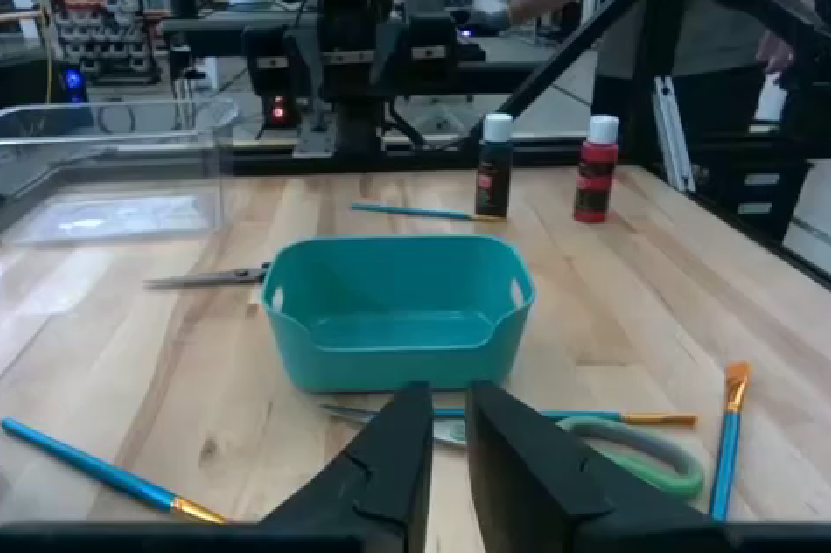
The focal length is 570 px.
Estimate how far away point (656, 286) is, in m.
0.45
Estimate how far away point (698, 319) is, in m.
0.40
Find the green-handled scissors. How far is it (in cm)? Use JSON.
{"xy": [683, 482], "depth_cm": 27.1}
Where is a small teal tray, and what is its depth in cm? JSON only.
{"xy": [396, 308], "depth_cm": 40.0}
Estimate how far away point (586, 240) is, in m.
0.52
